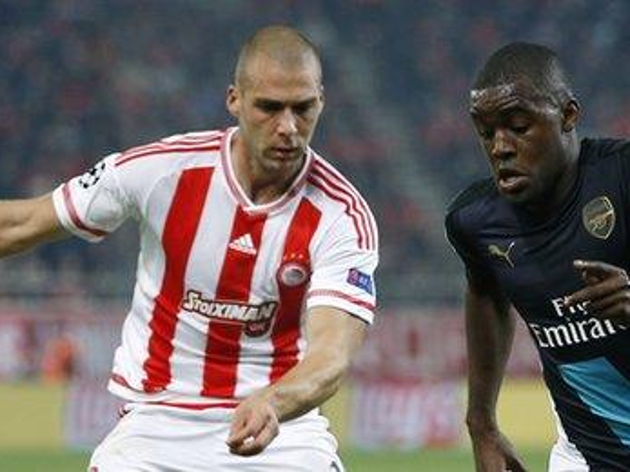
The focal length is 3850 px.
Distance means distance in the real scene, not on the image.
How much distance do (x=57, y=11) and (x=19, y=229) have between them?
44.5 m

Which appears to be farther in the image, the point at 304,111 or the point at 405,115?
the point at 405,115

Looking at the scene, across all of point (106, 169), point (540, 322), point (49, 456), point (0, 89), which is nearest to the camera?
point (540, 322)

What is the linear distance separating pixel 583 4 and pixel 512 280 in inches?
2080

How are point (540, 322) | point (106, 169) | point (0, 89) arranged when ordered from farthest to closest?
point (0, 89), point (106, 169), point (540, 322)

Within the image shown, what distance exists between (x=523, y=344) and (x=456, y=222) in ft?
103

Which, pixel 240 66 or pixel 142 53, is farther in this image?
pixel 142 53

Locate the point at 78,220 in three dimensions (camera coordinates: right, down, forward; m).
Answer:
(-0.76, -0.05, 12.32)

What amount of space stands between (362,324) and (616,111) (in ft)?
152

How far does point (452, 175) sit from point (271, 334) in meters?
42.0

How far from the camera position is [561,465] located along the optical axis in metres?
11.3

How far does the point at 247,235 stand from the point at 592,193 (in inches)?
98.0

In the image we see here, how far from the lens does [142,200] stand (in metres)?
12.4

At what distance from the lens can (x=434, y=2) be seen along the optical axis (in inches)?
2424

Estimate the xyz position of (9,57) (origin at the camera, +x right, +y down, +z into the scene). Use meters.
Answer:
(-4.24, -2.49, 53.51)

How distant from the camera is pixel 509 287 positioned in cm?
1068

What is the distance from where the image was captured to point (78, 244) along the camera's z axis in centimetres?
4408

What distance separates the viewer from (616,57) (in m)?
60.8

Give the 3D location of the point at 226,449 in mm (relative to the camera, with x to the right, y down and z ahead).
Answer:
(-283, 679, 12264)

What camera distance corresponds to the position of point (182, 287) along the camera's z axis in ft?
40.7

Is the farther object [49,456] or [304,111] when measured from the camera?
[49,456]

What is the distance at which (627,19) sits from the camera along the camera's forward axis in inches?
2465

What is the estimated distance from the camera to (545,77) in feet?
32.6
